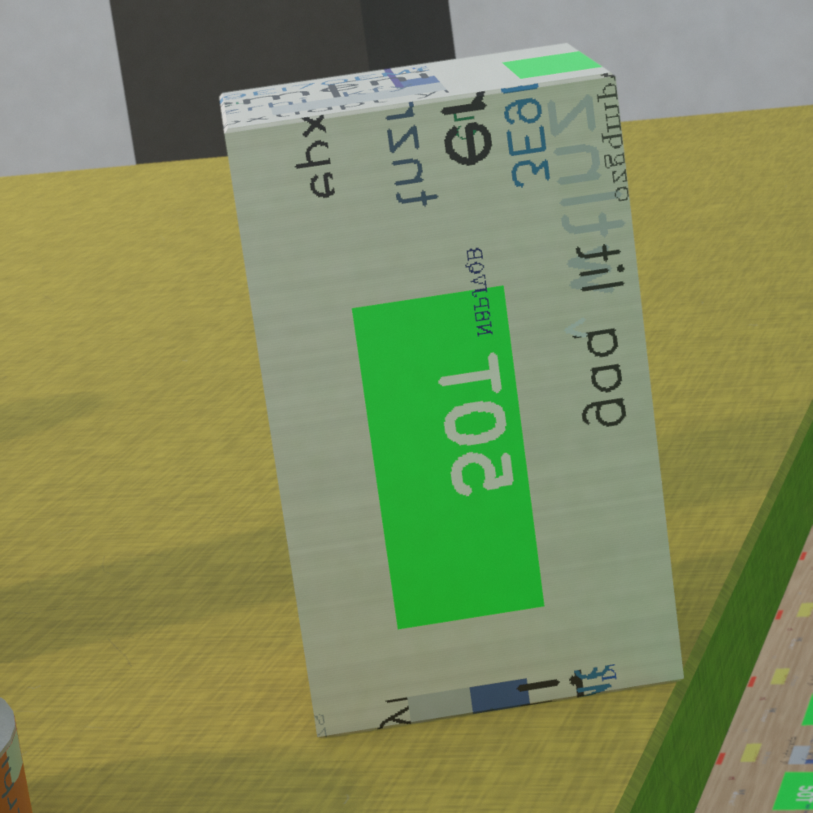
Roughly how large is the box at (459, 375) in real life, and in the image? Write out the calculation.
Actual size ~ 14.3 cm
Endpoints: (414, 65), (508, 708)
Apparent size = sqrt((508 - 414)**2 + (708 - 65)**2) = 650 px
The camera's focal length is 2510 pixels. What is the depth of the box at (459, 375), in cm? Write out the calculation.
Depth = focal length * actual size / apparent size = 2510 * 14.3 / 650 = 55.2 cm
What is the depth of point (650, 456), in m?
0.53
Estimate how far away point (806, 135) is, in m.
1.19
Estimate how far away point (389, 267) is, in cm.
51.4
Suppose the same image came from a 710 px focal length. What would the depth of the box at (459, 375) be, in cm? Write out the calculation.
Depth = focal length * actual size / apparent size = 710 * 14.3 / 650 = 15.6 cm
